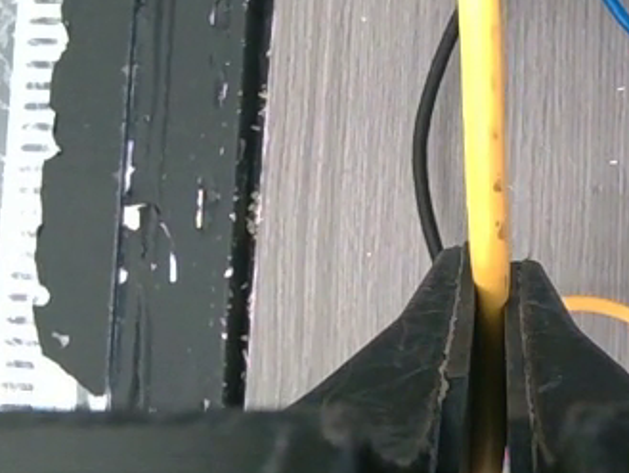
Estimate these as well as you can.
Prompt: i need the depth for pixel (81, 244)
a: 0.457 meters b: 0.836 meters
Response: a

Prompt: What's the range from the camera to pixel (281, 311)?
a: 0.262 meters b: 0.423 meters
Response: b

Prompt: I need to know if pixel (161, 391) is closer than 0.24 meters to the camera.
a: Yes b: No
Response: b

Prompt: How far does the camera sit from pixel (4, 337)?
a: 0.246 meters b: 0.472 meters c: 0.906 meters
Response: b

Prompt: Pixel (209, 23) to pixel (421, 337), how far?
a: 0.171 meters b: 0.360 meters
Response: b

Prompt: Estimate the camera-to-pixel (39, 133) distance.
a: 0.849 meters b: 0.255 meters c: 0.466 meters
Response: c

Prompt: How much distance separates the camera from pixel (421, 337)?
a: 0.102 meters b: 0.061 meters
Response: a

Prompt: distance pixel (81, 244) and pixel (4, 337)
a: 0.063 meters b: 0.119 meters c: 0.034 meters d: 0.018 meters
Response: a

